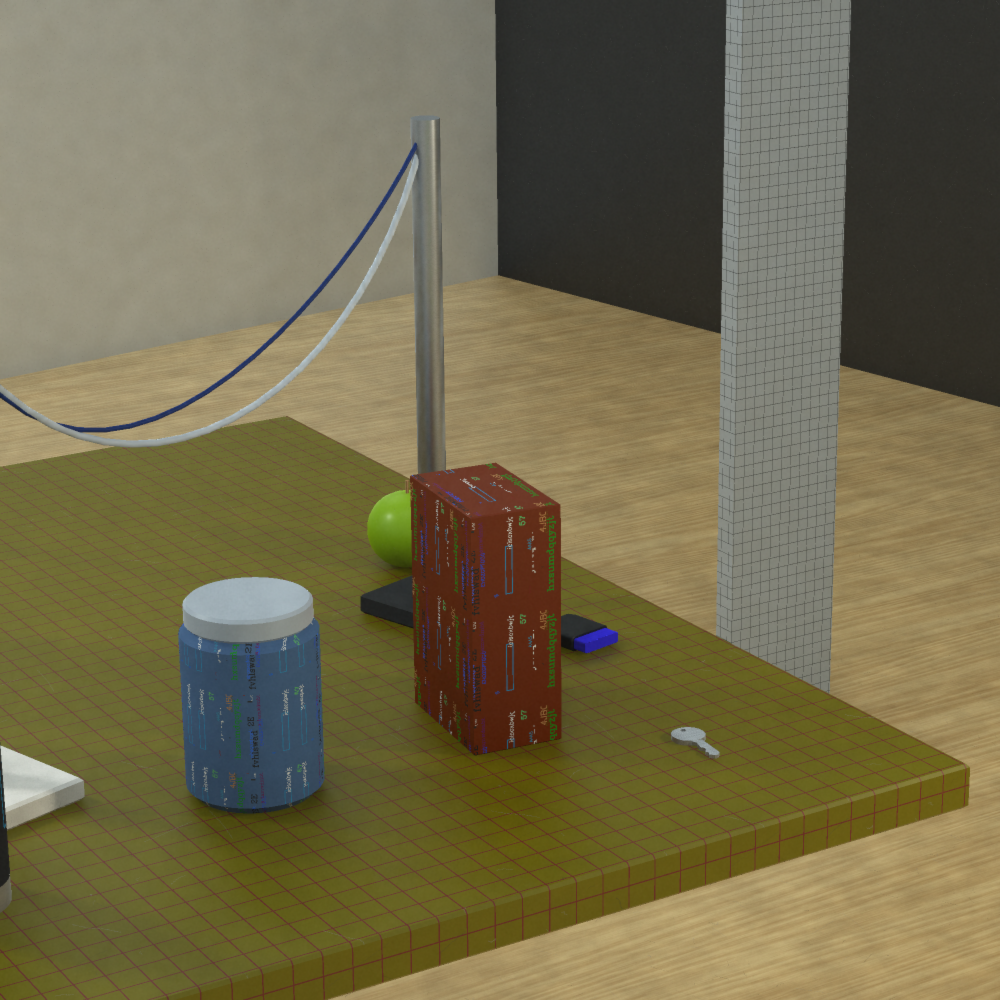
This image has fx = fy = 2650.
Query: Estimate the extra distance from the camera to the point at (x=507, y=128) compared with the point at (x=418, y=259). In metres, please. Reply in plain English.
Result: Depth difference is 3.75 metres.
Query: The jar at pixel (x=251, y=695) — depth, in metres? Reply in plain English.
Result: The jar at pixel (x=251, y=695) sits about 1.56 metres away.
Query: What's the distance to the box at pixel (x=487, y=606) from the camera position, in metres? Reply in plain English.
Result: Roughly 1.64 metres.
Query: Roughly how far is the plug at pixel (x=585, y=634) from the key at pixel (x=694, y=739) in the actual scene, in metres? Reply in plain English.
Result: About 0.18 metres, straight-line.
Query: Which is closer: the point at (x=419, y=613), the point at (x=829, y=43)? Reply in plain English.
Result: It looks like the point at (x=419, y=613) is nearer.
